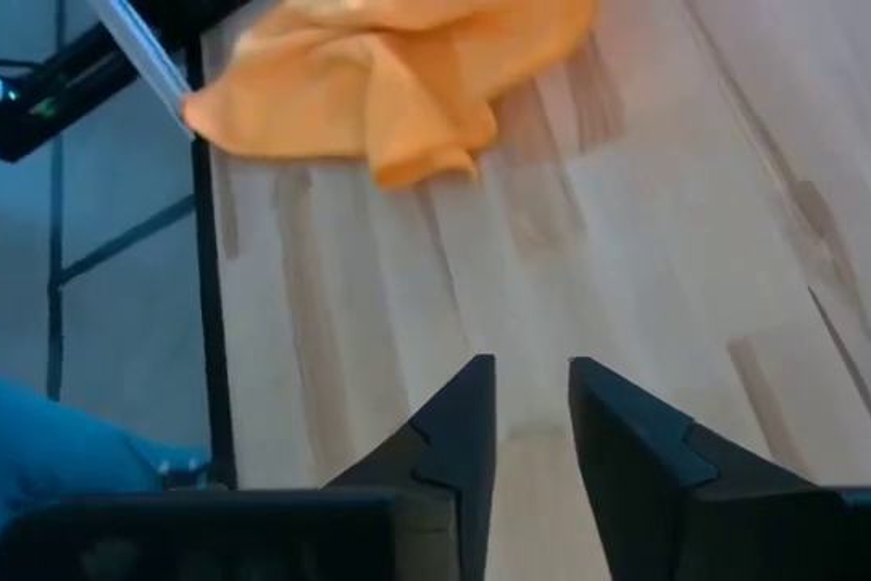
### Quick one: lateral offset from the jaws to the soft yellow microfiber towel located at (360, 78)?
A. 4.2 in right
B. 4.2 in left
B. 4.2 in left

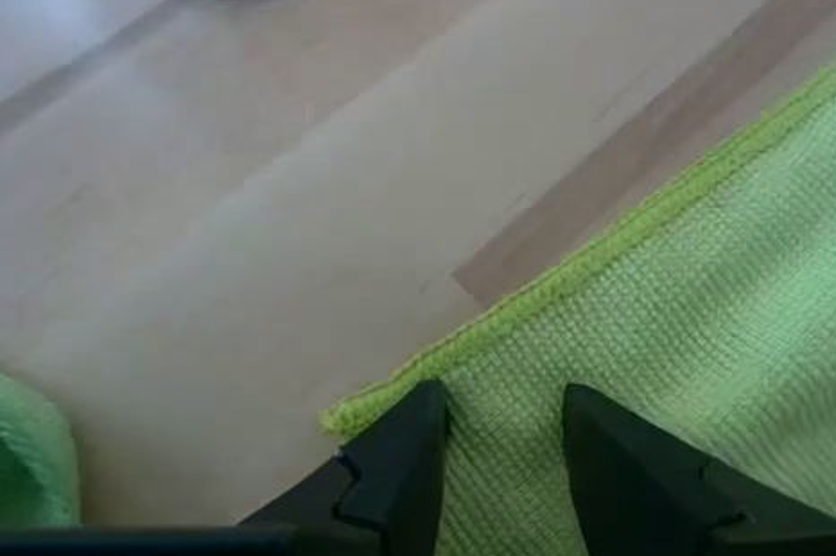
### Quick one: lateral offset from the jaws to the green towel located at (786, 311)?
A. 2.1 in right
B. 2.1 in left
A. 2.1 in right

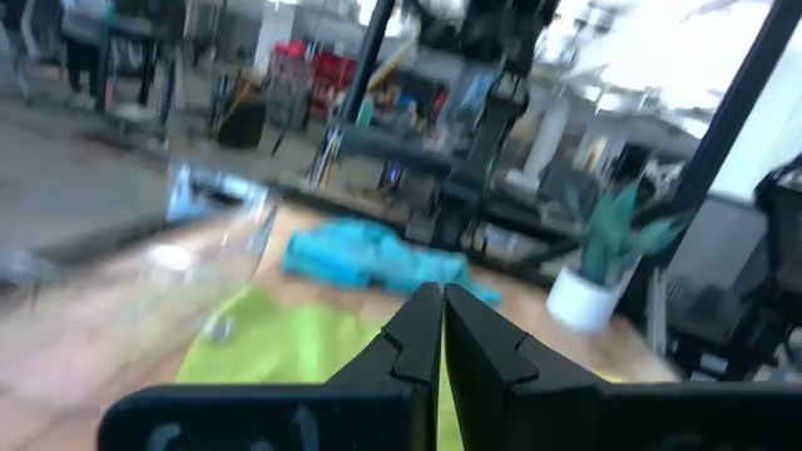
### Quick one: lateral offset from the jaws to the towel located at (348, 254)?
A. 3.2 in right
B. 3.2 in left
B. 3.2 in left

